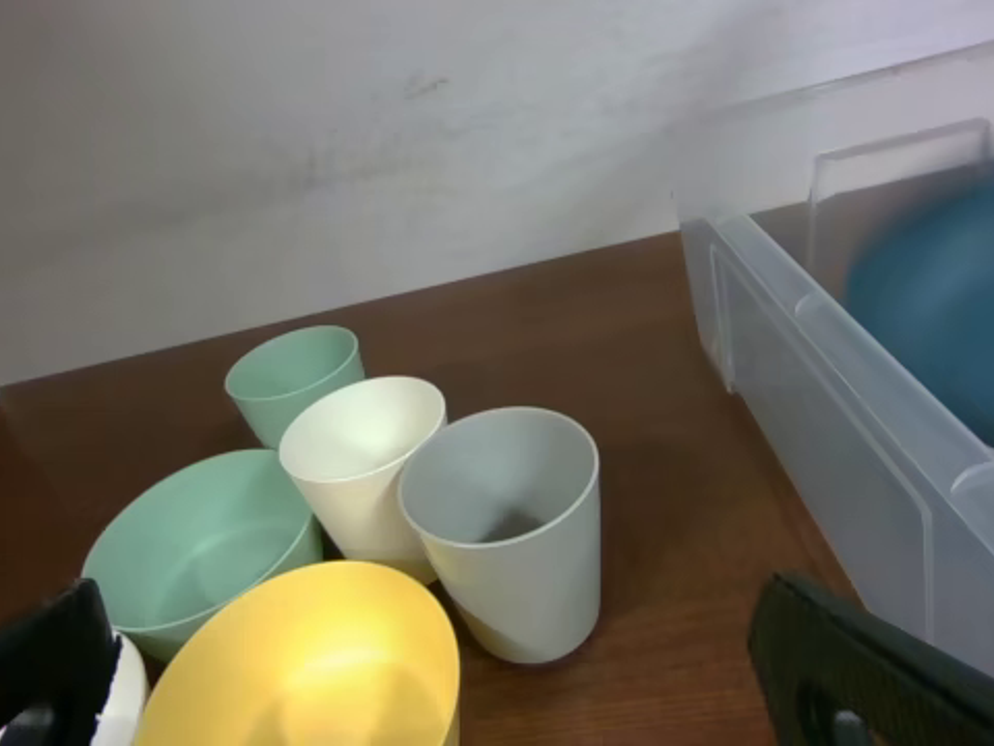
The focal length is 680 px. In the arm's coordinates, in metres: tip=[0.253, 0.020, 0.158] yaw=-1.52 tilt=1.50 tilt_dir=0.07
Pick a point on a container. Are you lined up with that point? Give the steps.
Container: pixel (821, 158)
Spot straight below the gripper: below the picture
Error right in the picture ≈ 0.222 m
Error up in the picture ≈ 0.351 m
Picture right, in the arm's axes = (cos(yaw), sin(yaw)) = (cos(-1.52), sin(-1.52)) = (0.051, -0.999)
Picture up, in the arm's axes = (-sin(yaw), cos(yaw)) = (0.999, 0.051)
Move = error right · picture right + error up · picture up = 0.222 · (0.051, -0.999) + 0.351 · (0.999, 0.051) = (0.362, -0.204) m
Goal = tip + move = (0.253, 0.020) + (0.362, -0.204) = (0.615, -0.184) m
Distance to move = √(0.362² + (-0.204)²) = 0.416 m
Lined up (within 0.02 m)? 0.416 ≥ 0.02, so no
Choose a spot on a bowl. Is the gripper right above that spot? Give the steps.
Bowl: pixel (319, 664)
Spot straight below the gripper: below the picture
Error right in the picture ≈ -0.094 m
Error up in the picture ≈ 0.123 m
Picture right, in the arm's axes = (cos(yaw), sin(yaw)) = (cos(-1.52), sin(-1.52)) = (0.051, -0.999)
Picture up, in the arm's axes = (-sin(yaw), cos(yaw)) = (0.999, 0.051)
Move = error right · picture right + error up · picture up = -0.094 · (0.051, -0.999) + 0.123 · (0.999, 0.051) = (0.118, 0.100) m
Goal = tip + move = (0.253, 0.020) + (0.118, 0.100) = (0.371, 0.120) m
Distance to move = √(0.118² + 0.100²) = 0.155 m
Lined up (within 0.02 m)? 0.155 ≥ 0.02, so no
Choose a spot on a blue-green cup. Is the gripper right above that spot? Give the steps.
Blue-green cup: pixel (305, 363)
Spot straight below the gripper: below the picture
Error right in the picture ≈ -0.109 m
Error up in the picture ≈ 0.292 m
Picture right, in the arm's axes = (cos(yaw), sin(yaw)) = (cos(-1.52), sin(-1.52)) = (0.051, -0.999)
Picture up, in the arm's axes = (-sin(yaw), cos(yaw)) = (0.999, 0.051)
Move = error right · picture right + error up · picture up = -0.109 · (0.051, -0.999) + 0.292 · (0.999, 0.051) = (0.286, 0.124) m
Goal = tip + move = (0.253, 0.020) + (0.286, 0.124) = (0.539, 0.144) m
Distance to move = √(0.286² + 0.124²) = 0.312 m
Lined up (within 0.02 m)? 0.312 ≥ 0.02, so no
